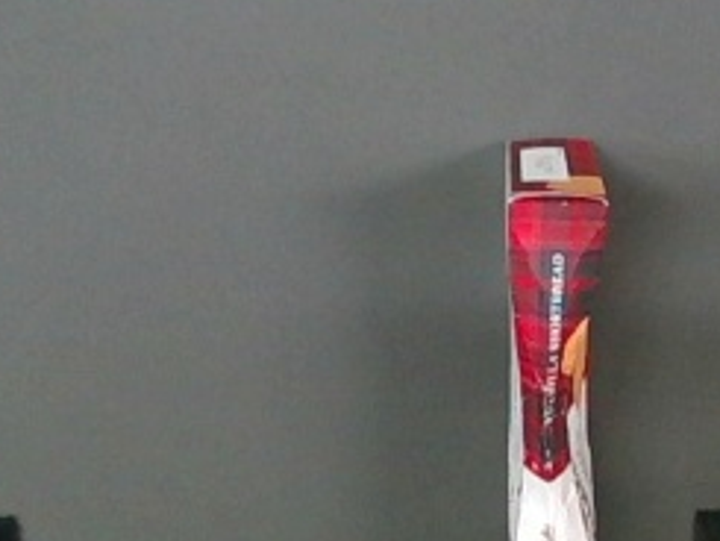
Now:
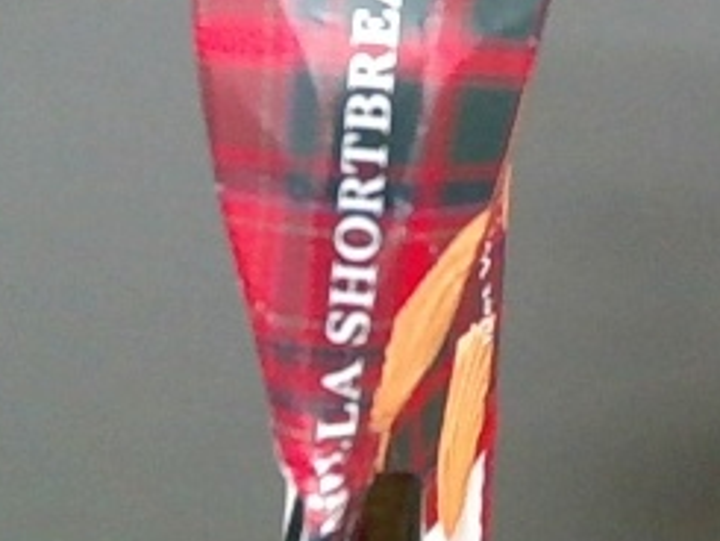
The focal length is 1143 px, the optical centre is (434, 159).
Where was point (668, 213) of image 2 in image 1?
out of view
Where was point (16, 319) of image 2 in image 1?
[105, 382]
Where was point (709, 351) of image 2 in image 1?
out of view
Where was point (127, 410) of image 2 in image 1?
[226, 472]
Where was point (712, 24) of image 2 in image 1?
out of view
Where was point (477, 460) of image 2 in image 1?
moved
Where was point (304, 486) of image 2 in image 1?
moved
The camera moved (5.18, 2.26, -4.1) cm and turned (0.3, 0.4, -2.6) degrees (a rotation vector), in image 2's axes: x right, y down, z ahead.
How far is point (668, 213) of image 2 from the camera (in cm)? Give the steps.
Same point in image 1: out of view, so can't triangulate
Depth ≈ 61.4 cm
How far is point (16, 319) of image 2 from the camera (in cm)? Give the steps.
Same point in image 1: (105, 382)
Lens distortion: small
Corrected for the turn = (105, 382) rotated by (-0.3, -0.4, 2.6) degrees = (86, 373)
Parallax in x = 86 - 16 = 70 px
Pixels from centre = 86 - 434 = -348 px
Depth = (focal length · move right - pixels from centre · move ahead) / parallax = (1143 · 5.18 - (-348) · (-4.1)) / 70 = (5920.74 - 1426.8) / 70 = 4493.94 / 70 = 64.2 cm
